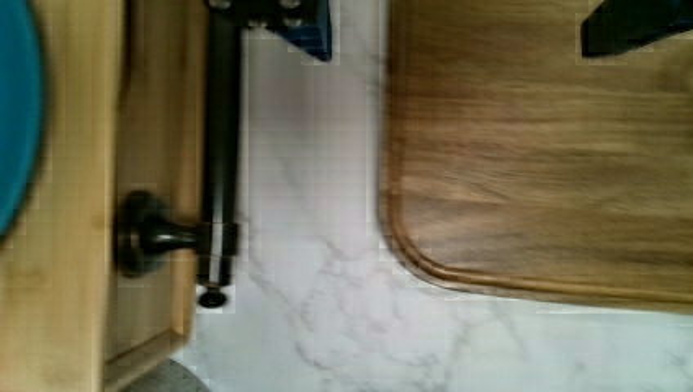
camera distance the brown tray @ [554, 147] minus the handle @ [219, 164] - 6 cm
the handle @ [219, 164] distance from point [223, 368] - 17 cm
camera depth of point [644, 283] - 35 cm
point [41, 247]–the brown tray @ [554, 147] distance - 32 cm
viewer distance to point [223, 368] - 38 cm
